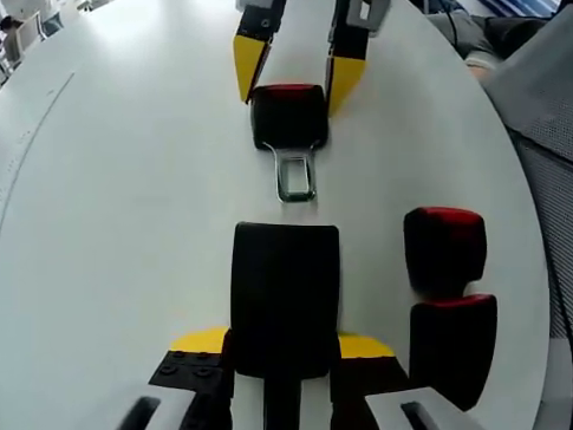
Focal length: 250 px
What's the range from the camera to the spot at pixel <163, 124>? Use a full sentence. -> The spot at pixel <163, 124> is at a depth of 6.5 inches.
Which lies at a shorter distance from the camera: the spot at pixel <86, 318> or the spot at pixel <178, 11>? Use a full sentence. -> Depth-wise, of the spot at pixel <86, 318> and the spot at pixel <178, 11>, the nearer is the spot at pixel <86, 318>.
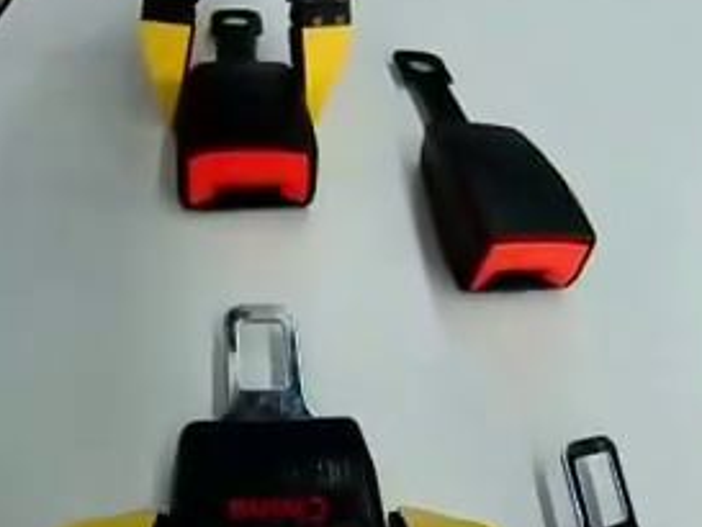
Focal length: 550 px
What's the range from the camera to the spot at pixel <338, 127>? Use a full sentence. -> The spot at pixel <338, 127> is at a depth of 10.3 inches.
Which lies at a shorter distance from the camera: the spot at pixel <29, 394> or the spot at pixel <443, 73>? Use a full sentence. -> Depth-wise, of the spot at pixel <29, 394> and the spot at pixel <443, 73>, the nearer is the spot at pixel <29, 394>.
